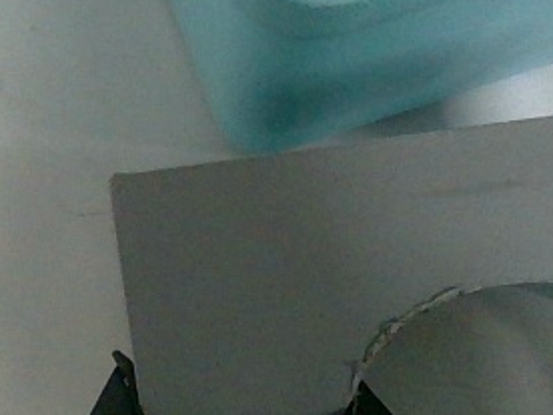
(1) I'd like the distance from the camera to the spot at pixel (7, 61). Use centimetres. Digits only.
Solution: 20
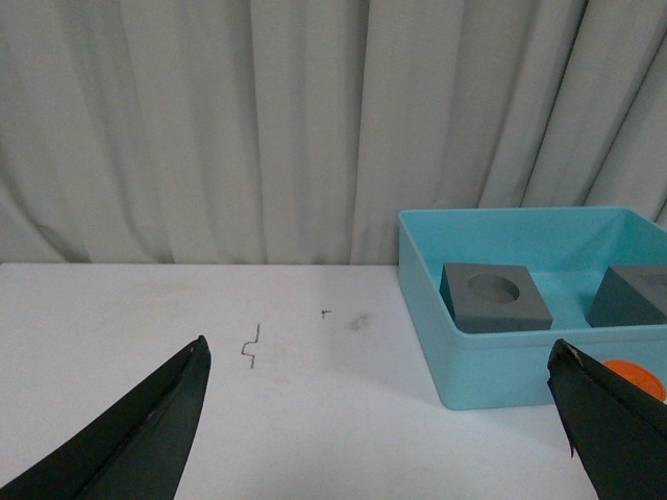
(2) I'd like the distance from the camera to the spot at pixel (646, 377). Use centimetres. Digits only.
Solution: 32
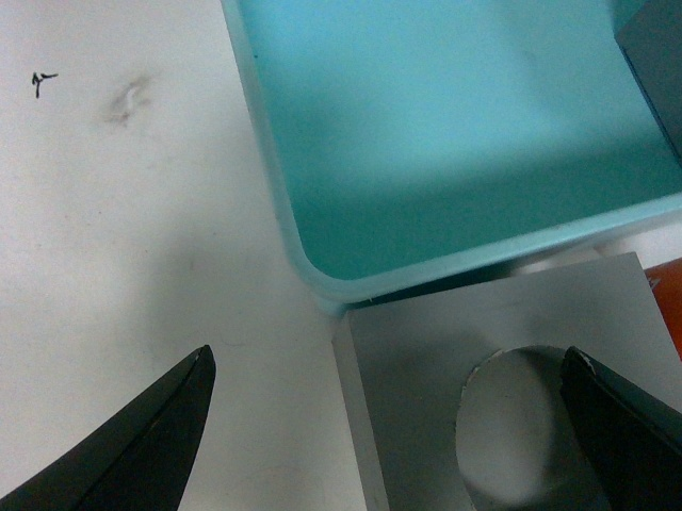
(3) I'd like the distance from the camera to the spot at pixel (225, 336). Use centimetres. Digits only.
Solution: 19
